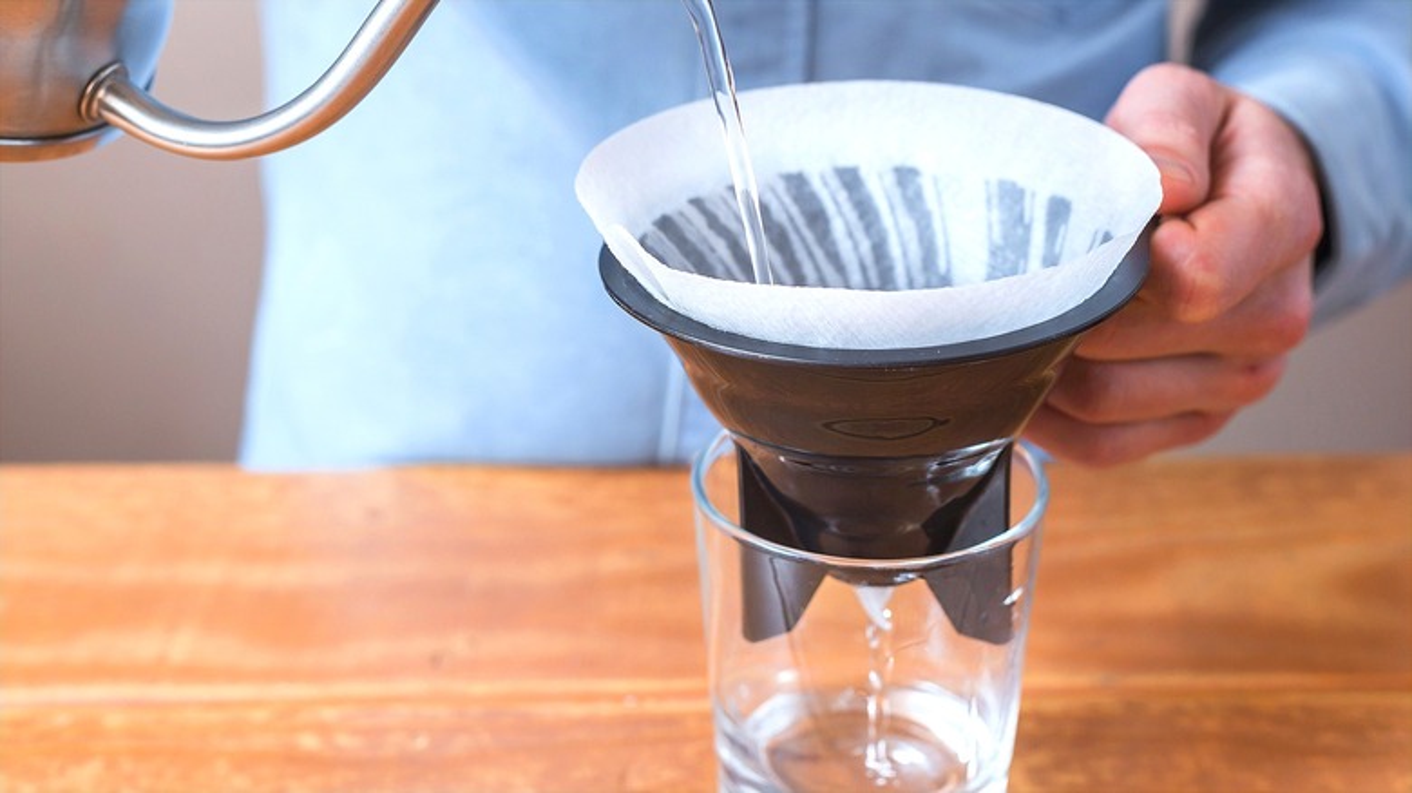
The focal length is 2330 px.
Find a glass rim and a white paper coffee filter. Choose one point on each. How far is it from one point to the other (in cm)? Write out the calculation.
Glass rim: at (862, 563), depth ≈ 50.6 cm
White paper coffee filter: at (875, 212), depth ≈ 56.1 cm
Difference in the image plane ≈ 8.1 cm
Depth difference = 56.1 - 50.6 = 5.5 cm
Distance = sqrt(difference in the image plane^2 + depth difference^2) = sqrt(8.1^2 + 5.5^2) = 9.8 cm
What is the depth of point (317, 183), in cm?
81.2
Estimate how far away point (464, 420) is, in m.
0.813
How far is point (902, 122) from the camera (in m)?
0.550
